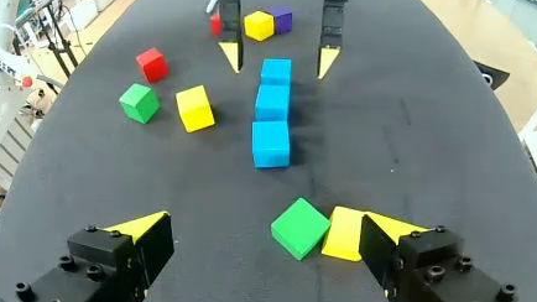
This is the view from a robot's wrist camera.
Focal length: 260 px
the blue cube at (271, 134) width ... 3 centimeters
true length of the yellow cube at (197, 115) ... 4 centimeters
the green cube at (298, 229) camera range ... 16 centimeters
